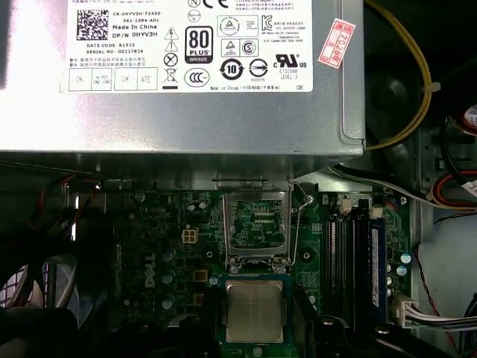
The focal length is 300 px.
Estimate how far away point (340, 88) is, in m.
0.091
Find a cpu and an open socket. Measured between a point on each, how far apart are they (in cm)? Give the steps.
Cpu: pixel (255, 309), depth ~ 15.3 cm
Open socket: pixel (257, 219), depth ~ 23.1 cm
Offset across the image ~ 3.7 cm
Depth offset = 23.1 - 15.3 = 7.8 cm
Distance = sqrt(offset across the image**2 + depth offset**2) = sqrt(3.7**2 + 7.8**2) = 8.6 cm
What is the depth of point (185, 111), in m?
0.092
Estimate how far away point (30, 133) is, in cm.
9.2
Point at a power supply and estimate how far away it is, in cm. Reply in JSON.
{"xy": [179, 74], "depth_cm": 9.2}
